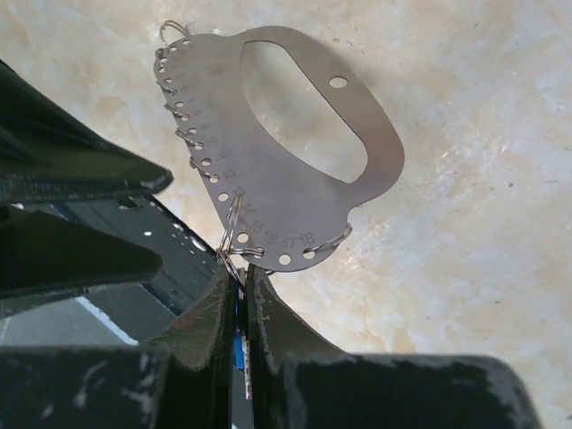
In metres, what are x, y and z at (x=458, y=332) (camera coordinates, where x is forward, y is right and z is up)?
(0.249, 0.107, -0.074)

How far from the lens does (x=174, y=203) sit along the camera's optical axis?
0.858ft

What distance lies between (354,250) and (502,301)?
3.53 inches

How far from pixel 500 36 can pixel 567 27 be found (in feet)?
0.083

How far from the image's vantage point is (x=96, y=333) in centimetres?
32.1

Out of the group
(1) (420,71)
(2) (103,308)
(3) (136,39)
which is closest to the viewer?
(1) (420,71)

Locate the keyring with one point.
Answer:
(219, 107)

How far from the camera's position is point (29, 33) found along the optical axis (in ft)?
0.785

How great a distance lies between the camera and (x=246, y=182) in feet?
0.478

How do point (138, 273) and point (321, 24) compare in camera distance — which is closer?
point (138, 273)

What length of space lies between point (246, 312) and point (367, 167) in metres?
0.138

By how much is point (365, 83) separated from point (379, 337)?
0.534ft

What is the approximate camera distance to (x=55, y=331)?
332mm

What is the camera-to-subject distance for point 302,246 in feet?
0.451

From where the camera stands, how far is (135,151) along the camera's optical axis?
0.831ft

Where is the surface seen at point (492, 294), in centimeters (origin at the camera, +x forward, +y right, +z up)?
(23.5, 12.0, -4.7)

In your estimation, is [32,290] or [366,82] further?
[366,82]

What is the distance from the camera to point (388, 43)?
199mm
